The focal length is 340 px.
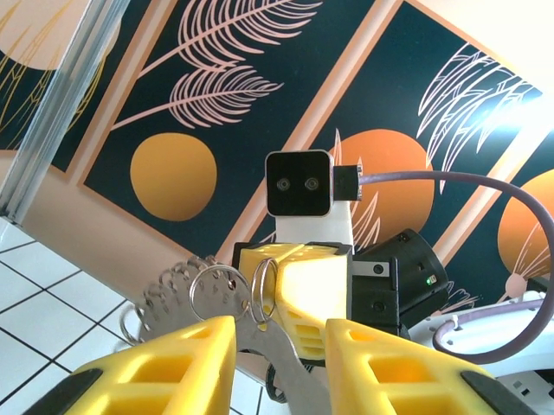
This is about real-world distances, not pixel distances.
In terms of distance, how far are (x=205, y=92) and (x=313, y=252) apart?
0.568m

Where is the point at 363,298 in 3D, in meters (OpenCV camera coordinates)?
(0.050, 0.051, 0.196)

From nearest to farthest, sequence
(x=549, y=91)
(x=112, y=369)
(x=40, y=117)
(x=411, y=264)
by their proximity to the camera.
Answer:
(x=112, y=369), (x=411, y=264), (x=549, y=91), (x=40, y=117)

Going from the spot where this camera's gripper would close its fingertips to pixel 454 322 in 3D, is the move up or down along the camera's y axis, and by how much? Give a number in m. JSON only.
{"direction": "down", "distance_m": 0.071}

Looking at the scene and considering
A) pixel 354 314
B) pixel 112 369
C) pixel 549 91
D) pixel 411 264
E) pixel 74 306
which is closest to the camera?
pixel 112 369

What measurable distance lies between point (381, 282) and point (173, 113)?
0.574m

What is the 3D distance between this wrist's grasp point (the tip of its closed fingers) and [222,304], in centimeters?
3.0

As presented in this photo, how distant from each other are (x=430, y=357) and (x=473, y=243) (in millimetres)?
688

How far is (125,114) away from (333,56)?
414 mm

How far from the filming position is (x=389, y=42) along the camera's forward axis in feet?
1.993

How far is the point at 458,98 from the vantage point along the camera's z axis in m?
0.615

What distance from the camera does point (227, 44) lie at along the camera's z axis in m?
0.631

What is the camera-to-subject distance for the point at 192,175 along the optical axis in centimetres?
67.9

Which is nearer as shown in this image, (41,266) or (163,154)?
(41,266)

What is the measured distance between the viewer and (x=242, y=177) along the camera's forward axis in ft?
2.205

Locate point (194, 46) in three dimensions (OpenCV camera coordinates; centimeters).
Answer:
(-15.1, -30.5, 63.6)

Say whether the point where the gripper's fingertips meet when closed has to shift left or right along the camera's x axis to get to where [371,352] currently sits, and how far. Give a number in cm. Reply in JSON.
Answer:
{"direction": "right", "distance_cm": 1.9}

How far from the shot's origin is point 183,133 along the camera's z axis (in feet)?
2.185

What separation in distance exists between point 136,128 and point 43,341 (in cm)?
40.2

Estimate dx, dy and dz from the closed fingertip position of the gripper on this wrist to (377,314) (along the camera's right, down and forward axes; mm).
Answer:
(56, 25, 98)

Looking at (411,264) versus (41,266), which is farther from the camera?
(41,266)

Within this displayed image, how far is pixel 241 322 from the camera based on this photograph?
0.118 meters

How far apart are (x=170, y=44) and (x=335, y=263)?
635 millimetres

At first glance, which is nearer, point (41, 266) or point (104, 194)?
point (41, 266)

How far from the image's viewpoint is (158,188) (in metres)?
0.689

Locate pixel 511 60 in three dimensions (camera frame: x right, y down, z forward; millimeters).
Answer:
(416, -264, 597)

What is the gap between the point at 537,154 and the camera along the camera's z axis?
62.1cm
